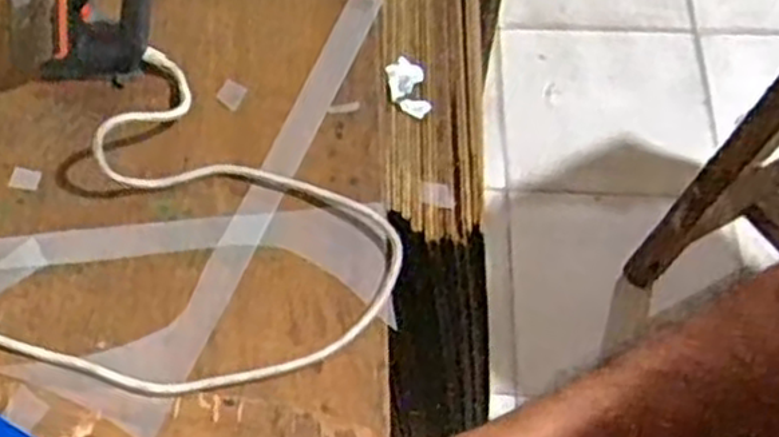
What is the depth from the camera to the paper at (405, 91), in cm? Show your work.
Edge pixels: (403, 54), (416, 120)
Real size across the line of sight ~ 5.9 cm
Apparent size = sqrt((416 - 403)**2 + (120 - 54)**2) = 67 px
Focal length ~ 890 px
Distance = focal length * real size / apparent size = 890 * 5.9 / 67 = 78.4 cm
